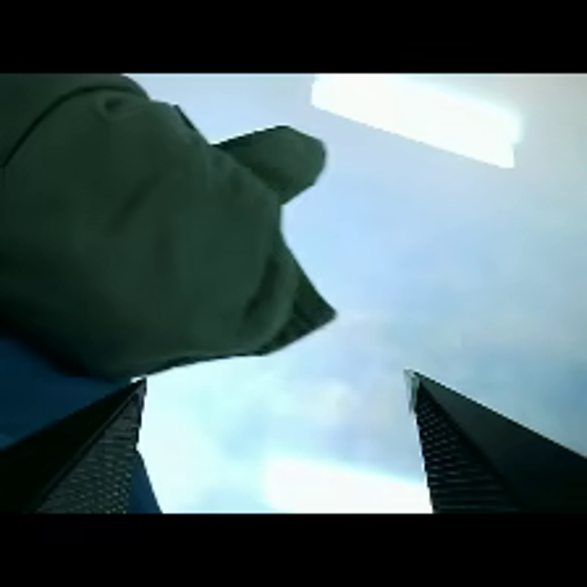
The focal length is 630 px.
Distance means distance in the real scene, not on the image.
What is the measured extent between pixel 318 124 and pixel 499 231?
168mm

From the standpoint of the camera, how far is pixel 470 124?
1.730 feet

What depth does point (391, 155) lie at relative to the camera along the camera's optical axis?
49.5 centimetres

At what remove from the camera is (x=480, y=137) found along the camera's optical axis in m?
0.526

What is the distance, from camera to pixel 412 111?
513mm

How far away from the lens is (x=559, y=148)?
54.9cm

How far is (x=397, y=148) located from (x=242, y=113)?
12.6 cm

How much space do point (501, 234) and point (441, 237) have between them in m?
0.056

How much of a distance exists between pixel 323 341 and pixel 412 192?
136mm

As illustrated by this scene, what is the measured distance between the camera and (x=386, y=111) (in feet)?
1.659

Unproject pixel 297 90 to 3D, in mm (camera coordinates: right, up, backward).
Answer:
(18, 165, -487)

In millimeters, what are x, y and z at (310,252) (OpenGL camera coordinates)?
(26, 37, -452)

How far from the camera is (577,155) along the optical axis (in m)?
0.552

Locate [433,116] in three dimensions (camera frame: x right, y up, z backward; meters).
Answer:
(0.132, 0.154, -0.518)

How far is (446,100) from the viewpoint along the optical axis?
52.9cm

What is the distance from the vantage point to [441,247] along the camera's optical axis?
48.6 centimetres

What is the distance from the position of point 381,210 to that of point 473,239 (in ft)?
0.263

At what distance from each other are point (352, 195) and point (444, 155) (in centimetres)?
9.5
